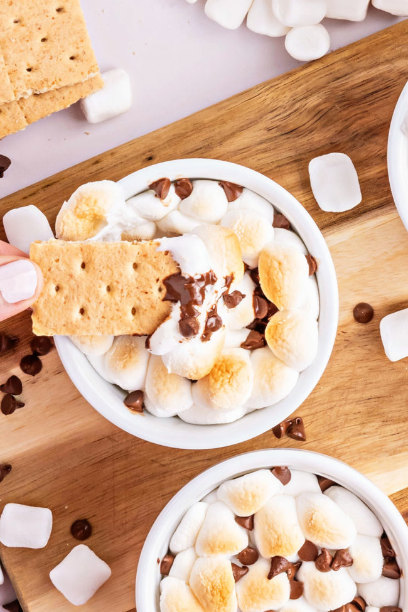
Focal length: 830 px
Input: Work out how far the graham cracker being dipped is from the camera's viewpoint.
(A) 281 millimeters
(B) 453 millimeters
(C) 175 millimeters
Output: A
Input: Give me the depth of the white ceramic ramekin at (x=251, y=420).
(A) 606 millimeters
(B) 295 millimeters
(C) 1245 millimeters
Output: B
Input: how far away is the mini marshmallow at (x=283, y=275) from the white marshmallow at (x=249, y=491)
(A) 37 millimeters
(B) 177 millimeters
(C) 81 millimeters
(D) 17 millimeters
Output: C
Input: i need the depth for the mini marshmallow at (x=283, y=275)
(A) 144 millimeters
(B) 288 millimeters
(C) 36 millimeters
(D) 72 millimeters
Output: B
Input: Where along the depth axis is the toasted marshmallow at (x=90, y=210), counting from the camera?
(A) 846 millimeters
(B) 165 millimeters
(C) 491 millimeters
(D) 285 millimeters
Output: D
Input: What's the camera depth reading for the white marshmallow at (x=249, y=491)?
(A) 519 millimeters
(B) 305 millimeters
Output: B
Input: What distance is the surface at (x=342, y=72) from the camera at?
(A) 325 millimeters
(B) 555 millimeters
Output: A
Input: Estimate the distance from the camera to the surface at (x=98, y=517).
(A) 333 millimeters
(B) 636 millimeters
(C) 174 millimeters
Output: A
